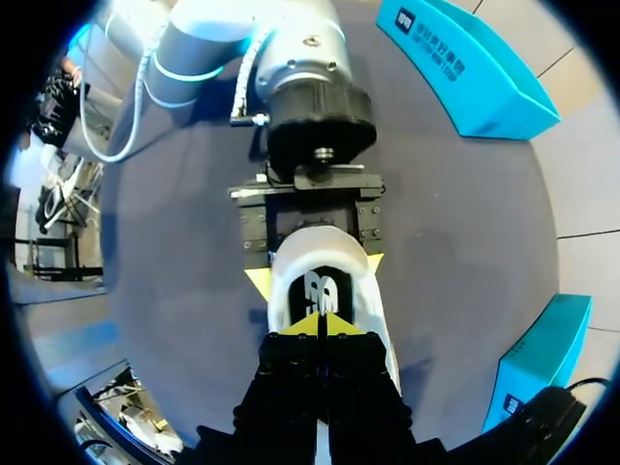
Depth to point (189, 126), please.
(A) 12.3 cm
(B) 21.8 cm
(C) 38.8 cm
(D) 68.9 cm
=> (B)
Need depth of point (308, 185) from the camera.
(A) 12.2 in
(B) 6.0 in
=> (B)
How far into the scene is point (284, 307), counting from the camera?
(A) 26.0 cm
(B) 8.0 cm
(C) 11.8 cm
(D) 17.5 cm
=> (C)
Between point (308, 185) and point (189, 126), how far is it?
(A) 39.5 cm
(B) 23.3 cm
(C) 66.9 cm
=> (B)
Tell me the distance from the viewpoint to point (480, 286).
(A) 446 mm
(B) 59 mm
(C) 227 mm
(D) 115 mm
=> (C)
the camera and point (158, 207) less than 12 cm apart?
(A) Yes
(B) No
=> (B)
